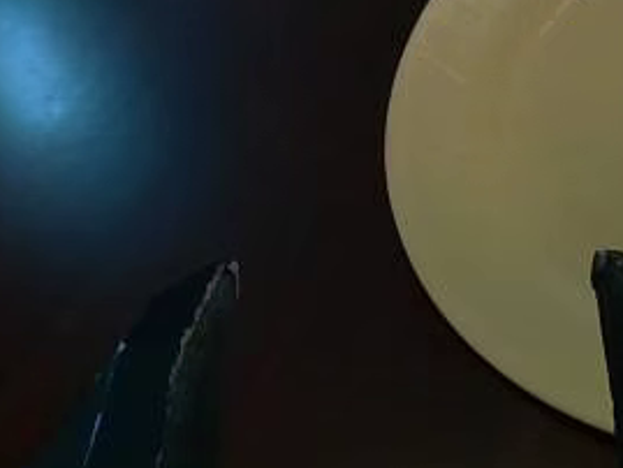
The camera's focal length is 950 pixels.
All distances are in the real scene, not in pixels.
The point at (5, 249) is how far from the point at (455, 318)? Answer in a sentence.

It's about 157 mm.

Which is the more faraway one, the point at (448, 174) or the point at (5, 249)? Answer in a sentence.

It's the point at (5, 249).

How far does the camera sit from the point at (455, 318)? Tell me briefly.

243 mm from the camera.

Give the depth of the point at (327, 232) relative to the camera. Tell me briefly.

Around 280 mm.

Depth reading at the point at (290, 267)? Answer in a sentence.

The depth is 277 mm.

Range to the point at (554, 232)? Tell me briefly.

Roughly 256 mm.

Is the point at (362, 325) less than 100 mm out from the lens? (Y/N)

N

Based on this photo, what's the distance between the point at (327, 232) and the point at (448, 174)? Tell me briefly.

39 mm

